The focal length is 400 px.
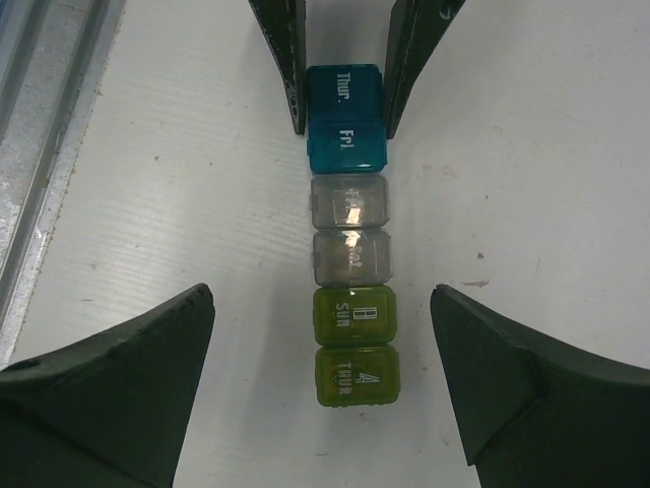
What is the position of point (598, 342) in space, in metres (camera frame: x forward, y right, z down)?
(0.234, 0.163, 0.057)

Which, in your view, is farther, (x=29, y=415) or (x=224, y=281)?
(x=224, y=281)

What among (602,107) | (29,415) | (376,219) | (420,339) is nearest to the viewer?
(29,415)

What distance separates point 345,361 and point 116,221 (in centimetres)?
14.1

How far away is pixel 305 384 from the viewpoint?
0.214m

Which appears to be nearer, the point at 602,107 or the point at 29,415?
the point at 29,415

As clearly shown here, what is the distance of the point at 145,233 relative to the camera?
0.692 ft

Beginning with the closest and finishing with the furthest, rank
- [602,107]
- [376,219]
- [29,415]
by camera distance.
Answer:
[29,415] → [376,219] → [602,107]

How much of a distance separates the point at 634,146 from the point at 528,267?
10.8cm

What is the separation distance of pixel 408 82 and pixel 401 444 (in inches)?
7.41

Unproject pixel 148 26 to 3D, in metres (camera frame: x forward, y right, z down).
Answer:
(0.220, -0.100, -0.123)

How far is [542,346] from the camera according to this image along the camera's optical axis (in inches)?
3.51

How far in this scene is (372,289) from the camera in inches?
7.81

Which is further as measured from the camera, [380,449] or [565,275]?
[565,275]

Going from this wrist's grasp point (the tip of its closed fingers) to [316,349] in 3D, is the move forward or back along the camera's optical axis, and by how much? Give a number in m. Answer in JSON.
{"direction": "forward", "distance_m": 0.066}

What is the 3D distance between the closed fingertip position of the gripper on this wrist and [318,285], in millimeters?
50

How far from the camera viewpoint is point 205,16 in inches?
8.81

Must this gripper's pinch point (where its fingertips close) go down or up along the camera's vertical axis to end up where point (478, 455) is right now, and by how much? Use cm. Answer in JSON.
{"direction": "down", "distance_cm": 3.9}

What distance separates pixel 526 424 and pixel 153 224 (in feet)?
0.635

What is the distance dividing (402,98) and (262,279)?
11.7cm

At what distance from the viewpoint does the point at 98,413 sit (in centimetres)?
7.5

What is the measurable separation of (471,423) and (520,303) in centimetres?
14.2

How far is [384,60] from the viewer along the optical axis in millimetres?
233

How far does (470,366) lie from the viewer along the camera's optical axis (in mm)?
111

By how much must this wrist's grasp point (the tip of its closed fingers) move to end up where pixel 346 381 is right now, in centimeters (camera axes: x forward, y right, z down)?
(4.1, 1.1, 4.7)

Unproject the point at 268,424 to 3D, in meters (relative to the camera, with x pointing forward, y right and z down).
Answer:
(0.210, -0.031, 0.095)

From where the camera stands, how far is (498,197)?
23.5 cm
